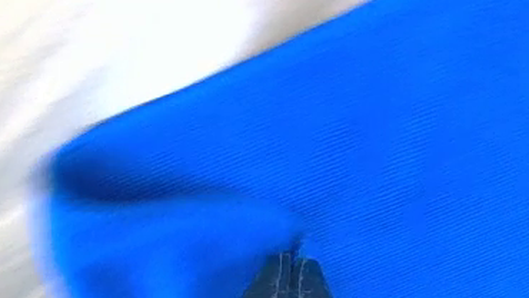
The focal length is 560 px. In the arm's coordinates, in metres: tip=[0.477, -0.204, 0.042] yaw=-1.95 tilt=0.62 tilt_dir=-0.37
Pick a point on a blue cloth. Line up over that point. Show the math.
Blue cloth: pixel (513, 154)
Spot straight below the gripper: (296, 248)
Gap right in the image ~ 0.061 m
Gap up in the image ~ 0.028 m
Image right, in the arm's axes = (cos(yaw), sin(yaw)) = (cos(-1.95), sin(-1.95)) = (-0.370, -0.929)
Image up, in the arm's axes = (-sin(yaw), cos(yaw)) = (0.929, -0.370)
Move = gap right * image right + gap up * image up = 0.061 * (-0.370, -0.929) + 0.028 * (0.929, -0.370) = (0.003, -0.067) m
New position = tip + move = (0.477, -0.204) + (0.003, -0.067) = (0.480, -0.271) m
Length of the move = sqrt(0.003**2 + (-0.067)**2) = 0.067 m
Lined up before the move (within 0.02 m)? 0.067 >= 0.02, so no
